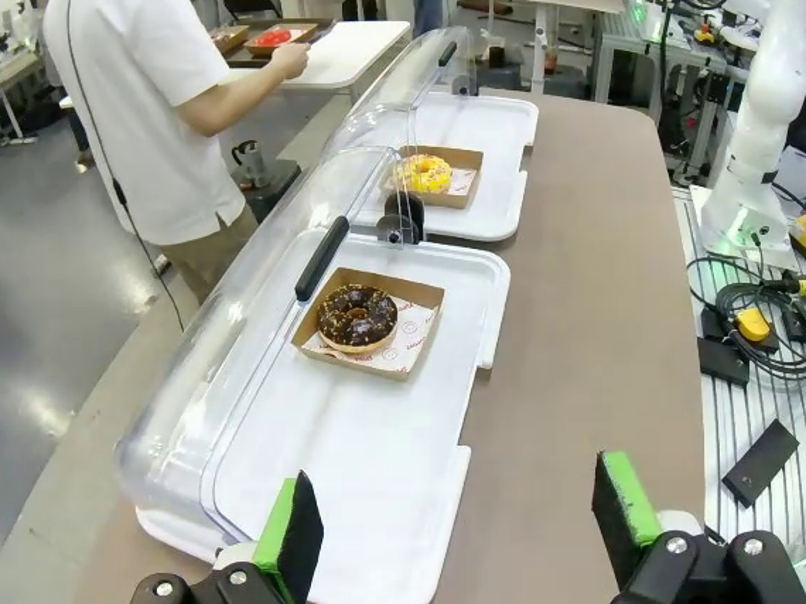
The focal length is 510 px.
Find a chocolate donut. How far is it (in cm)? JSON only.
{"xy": [358, 313], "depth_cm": 58.2}
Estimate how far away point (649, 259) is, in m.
0.671
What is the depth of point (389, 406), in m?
0.529
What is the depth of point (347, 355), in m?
0.559
